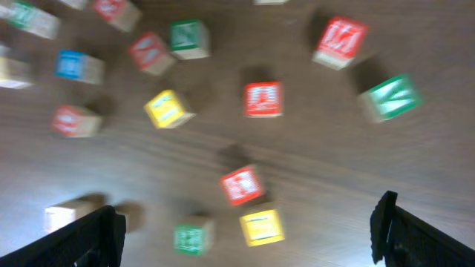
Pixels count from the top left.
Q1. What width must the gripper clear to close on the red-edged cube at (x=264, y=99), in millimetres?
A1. About 35 mm

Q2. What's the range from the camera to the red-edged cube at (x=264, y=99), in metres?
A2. About 0.228 m

